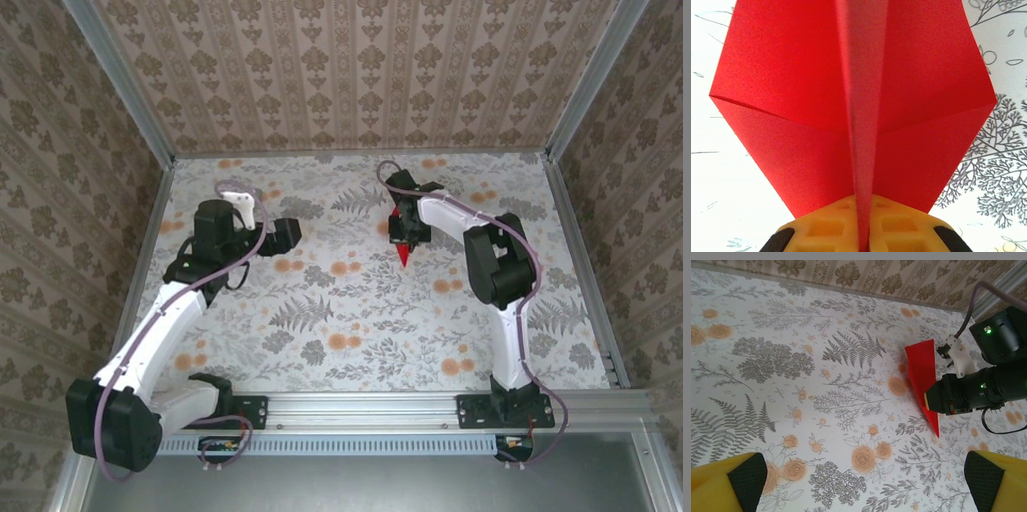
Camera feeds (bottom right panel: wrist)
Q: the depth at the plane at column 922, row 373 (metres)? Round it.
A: Somewhere near 0.43 metres.
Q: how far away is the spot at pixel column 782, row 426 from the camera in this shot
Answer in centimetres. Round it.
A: About 30 centimetres.
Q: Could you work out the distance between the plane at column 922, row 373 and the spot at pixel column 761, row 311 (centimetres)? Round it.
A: It comes to 34 centimetres.
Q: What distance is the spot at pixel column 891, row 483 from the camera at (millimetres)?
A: Looks like 325 millimetres.
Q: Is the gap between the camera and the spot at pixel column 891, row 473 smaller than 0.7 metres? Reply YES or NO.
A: YES
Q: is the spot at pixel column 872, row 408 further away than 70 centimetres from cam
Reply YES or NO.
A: NO
